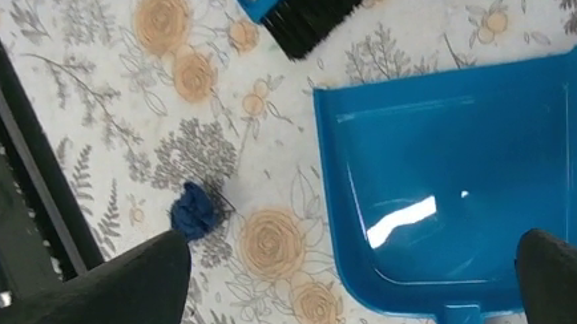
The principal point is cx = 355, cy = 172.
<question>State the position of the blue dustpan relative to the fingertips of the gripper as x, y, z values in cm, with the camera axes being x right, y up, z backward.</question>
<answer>(4.9, 3.1, -12.9)</answer>
